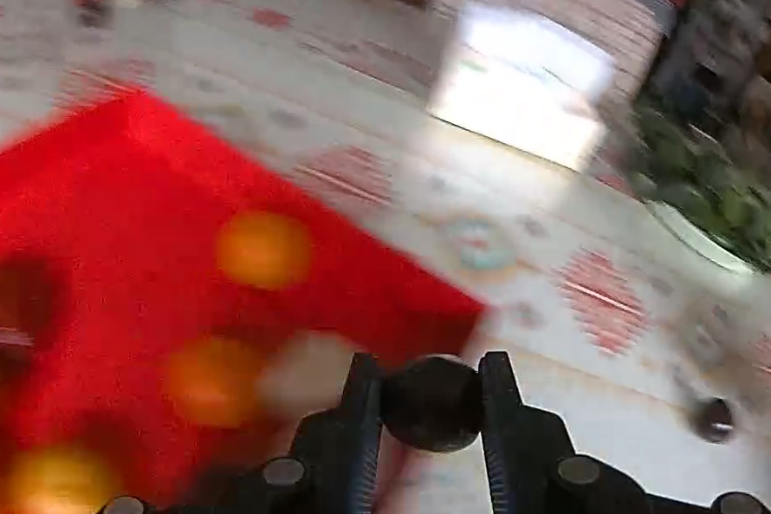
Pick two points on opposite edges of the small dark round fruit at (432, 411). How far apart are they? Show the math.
Actual size ≈ 2.2 cm
Endpoints: (432, 356), (432, 452)
Apparent size = 452 − 356 = 96 px
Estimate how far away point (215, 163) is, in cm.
25.8
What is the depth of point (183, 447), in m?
0.17
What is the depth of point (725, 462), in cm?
26.2
